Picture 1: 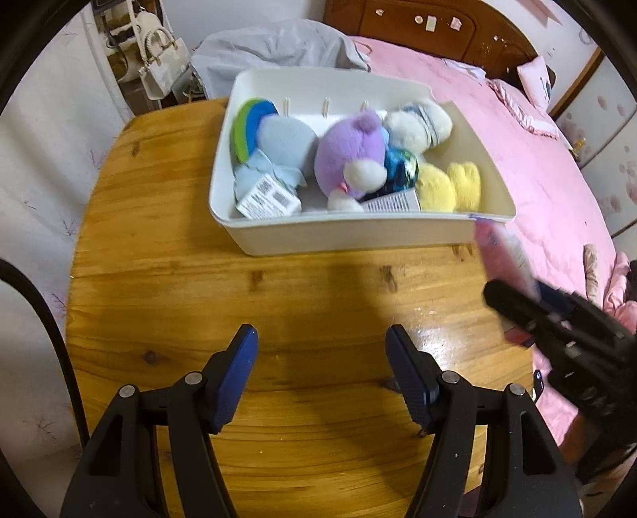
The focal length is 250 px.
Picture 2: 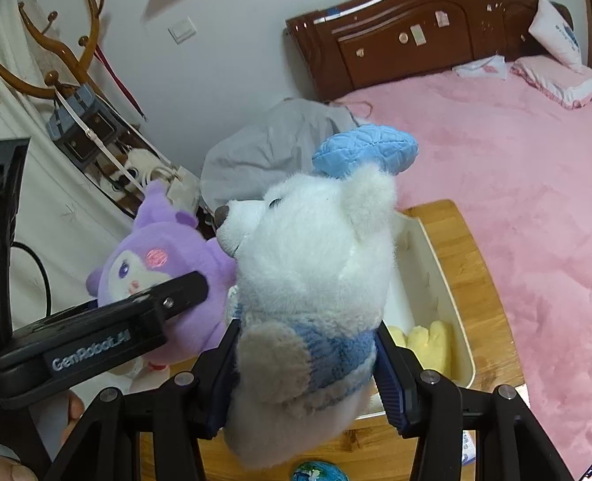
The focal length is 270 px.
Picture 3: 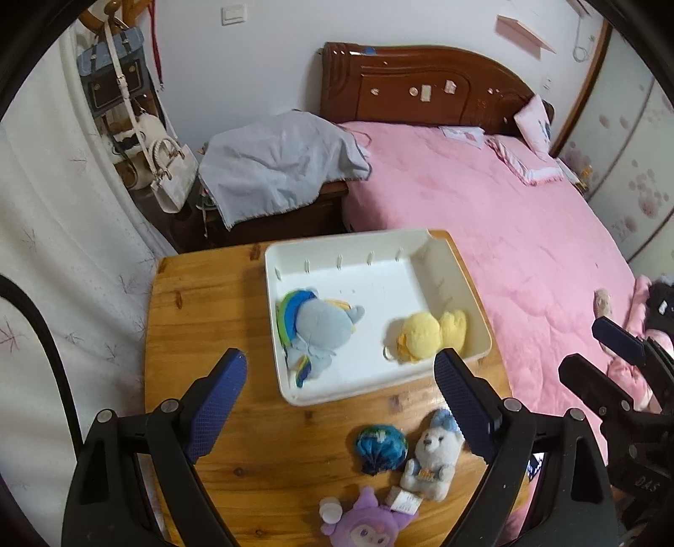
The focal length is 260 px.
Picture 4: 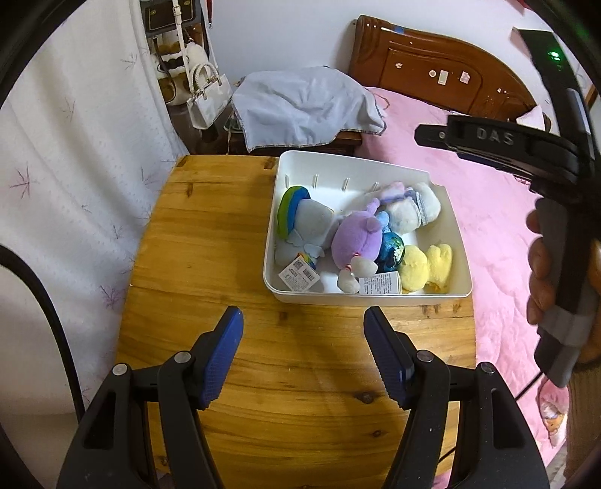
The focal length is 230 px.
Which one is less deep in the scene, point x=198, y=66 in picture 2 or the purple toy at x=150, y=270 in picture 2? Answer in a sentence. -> Depth-wise, of point x=198, y=66 in picture 2 and the purple toy at x=150, y=270 in picture 2, the nearer is the purple toy at x=150, y=270 in picture 2.
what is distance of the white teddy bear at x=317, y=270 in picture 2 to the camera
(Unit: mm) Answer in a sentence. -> Seen from the camera, the white teddy bear at x=317, y=270 in picture 2 lies at a depth of 78 millimeters.
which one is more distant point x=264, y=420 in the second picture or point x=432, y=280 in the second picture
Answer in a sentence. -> Between point x=264, y=420 in the second picture and point x=432, y=280 in the second picture, the one lying at greater depth is point x=432, y=280 in the second picture.
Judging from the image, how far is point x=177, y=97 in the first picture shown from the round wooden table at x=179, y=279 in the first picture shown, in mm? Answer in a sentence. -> The distance separating point x=177, y=97 in the first picture shown and the round wooden table at x=179, y=279 in the first picture shown is roughly 926 millimeters.
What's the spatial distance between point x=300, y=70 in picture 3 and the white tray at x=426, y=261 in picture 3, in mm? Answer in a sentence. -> The Euclidean distance from point x=300, y=70 in picture 3 to the white tray at x=426, y=261 in picture 3 measures 933 millimeters.
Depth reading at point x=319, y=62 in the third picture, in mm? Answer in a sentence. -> Point x=319, y=62 in the third picture has a depth from the camera of 776 millimeters.
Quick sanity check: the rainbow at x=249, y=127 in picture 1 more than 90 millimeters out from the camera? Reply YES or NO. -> YES.
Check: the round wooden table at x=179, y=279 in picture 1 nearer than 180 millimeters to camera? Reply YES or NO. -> NO.
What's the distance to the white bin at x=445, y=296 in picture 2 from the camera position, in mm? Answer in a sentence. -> The estimated depth of the white bin at x=445, y=296 in picture 2 from the camera is 256 millimeters.
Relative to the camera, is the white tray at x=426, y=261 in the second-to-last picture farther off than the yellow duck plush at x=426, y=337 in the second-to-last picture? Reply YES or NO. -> YES.
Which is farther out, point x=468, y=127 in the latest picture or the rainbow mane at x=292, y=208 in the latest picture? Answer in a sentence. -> Of the pair point x=468, y=127 in the latest picture and the rainbow mane at x=292, y=208 in the latest picture, the one farther out is the rainbow mane at x=292, y=208 in the latest picture.
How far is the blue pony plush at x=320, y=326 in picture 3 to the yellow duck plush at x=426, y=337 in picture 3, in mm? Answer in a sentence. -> The yellow duck plush at x=426, y=337 in picture 3 lies at a distance from the blue pony plush at x=320, y=326 in picture 3 of about 157 millimeters.
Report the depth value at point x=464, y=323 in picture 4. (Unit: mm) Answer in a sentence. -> Point x=464, y=323 in picture 4 appears at a camera distance of 342 millimeters.
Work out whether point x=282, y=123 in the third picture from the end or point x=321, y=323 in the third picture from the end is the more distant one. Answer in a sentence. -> Depth comparison of point x=282, y=123 in the third picture from the end and point x=321, y=323 in the third picture from the end: the farther is point x=282, y=123 in the third picture from the end.
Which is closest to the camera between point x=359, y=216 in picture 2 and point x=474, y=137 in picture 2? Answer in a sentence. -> Looking at point x=359, y=216 in picture 2 and point x=474, y=137 in picture 2, the camera sits closer to point x=359, y=216 in picture 2.
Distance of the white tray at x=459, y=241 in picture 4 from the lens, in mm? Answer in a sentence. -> The depth of the white tray at x=459, y=241 in picture 4 is 319 millimeters.
